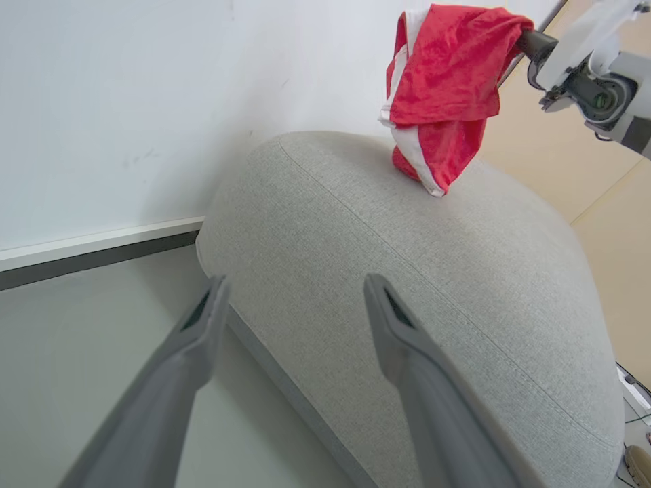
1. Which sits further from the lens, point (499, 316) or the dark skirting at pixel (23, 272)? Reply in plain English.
Of the two, the dark skirting at pixel (23, 272) and point (499, 316), the farther is the dark skirting at pixel (23, 272).
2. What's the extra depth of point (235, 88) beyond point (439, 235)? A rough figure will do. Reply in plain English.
Subtracting the depth of point (439, 235) from that of point (235, 88) gives 94 mm.
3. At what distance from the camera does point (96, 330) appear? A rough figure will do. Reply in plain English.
The distance from the camera to point (96, 330) comes out to 434 mm.
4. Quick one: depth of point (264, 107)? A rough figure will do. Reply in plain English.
The estimated depth of point (264, 107) from the camera is 563 mm.
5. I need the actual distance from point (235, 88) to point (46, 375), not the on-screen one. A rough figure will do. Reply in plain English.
The actual distance between point (235, 88) and point (46, 375) is close to 466 mm.
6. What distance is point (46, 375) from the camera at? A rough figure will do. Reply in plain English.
In this image, the depth of point (46, 375) is roughly 359 mm.
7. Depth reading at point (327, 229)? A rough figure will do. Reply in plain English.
The photo places point (327, 229) at a depth of 378 mm.
